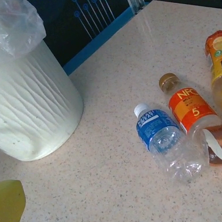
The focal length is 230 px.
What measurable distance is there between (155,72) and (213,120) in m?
0.23

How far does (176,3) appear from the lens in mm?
665

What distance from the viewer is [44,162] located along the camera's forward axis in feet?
1.64

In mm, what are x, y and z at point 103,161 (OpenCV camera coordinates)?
(-13, 95, 436)

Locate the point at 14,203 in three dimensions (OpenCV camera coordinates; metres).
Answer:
(-0.037, 0.036, 0.091)

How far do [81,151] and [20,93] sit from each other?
0.17 m

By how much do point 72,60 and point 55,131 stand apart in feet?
1.04

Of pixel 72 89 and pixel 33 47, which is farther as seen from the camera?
pixel 72 89

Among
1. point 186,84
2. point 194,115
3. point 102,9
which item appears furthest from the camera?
point 102,9

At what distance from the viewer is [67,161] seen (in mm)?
475

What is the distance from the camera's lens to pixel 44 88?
428 millimetres

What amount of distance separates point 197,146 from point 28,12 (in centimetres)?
32.3

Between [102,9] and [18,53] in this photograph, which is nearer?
[18,53]

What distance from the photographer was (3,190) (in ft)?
0.28

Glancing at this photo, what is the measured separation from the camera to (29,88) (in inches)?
15.81

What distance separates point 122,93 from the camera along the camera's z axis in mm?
527

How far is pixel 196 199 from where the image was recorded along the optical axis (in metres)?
0.32

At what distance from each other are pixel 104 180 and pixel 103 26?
0.54 meters

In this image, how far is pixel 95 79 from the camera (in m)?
0.60

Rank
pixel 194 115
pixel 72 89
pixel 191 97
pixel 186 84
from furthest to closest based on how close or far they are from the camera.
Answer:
pixel 72 89 > pixel 186 84 > pixel 191 97 > pixel 194 115

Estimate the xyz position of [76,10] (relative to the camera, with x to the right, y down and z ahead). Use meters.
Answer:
(-0.104, -0.300, 0.682)

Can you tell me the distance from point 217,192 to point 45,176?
32.8 cm

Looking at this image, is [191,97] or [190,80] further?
[190,80]
